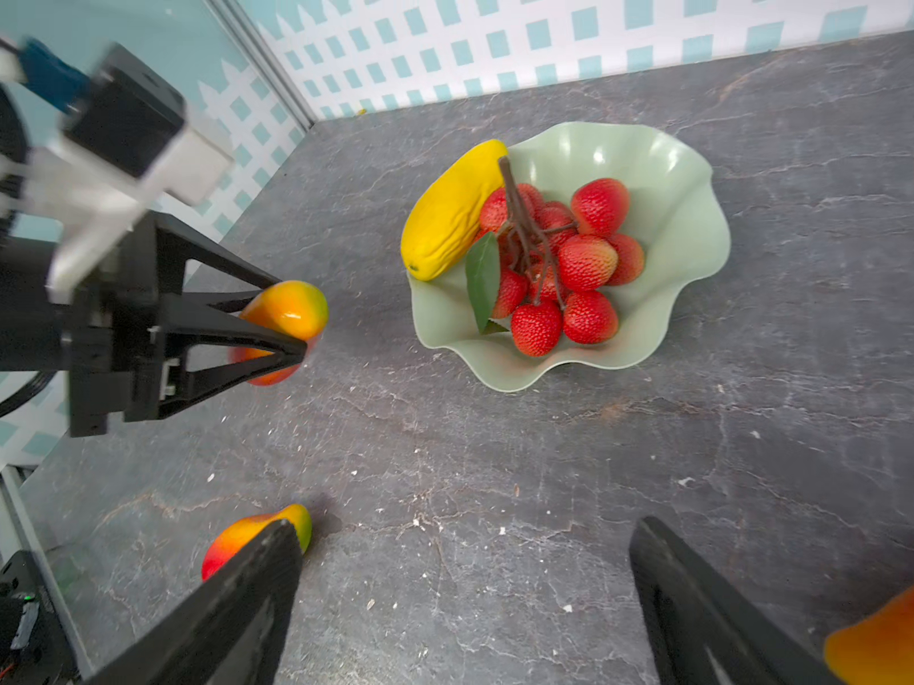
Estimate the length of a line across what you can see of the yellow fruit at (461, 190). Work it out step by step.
True size ≈ 12.5 cm
Edge pixels: (416, 278), (487, 141)
Apparent size = √((487 - 416)² + (278 - 141)²) = 154 px
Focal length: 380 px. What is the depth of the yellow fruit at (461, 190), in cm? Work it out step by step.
Depth = focal length × true size / apparent size = 380 × 12.5 / 154 = 30.8 cm
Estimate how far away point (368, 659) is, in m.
0.244
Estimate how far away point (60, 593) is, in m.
0.380
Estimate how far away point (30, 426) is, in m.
0.555
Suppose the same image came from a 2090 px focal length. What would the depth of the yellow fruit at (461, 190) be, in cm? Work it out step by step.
Depth = focal length × true size / apparent size = 2090 × 12.5 / 154 = 169.6 cm
